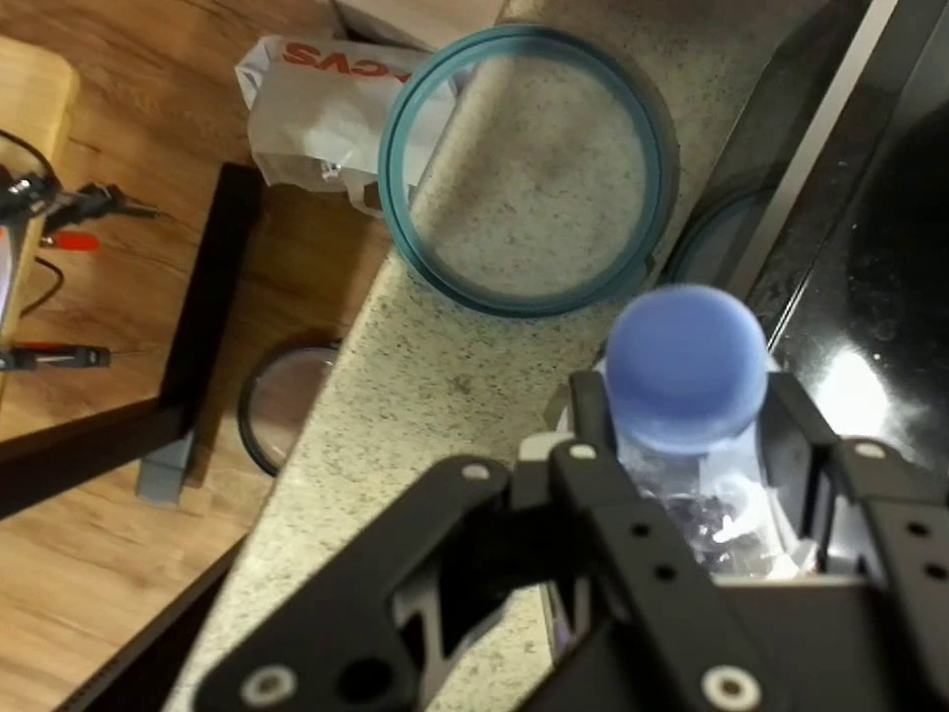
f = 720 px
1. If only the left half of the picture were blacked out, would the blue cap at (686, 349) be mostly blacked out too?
No
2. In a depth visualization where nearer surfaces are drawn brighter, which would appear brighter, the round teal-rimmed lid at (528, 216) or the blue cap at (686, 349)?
The blue cap
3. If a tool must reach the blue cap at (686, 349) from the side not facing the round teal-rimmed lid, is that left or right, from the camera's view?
Right
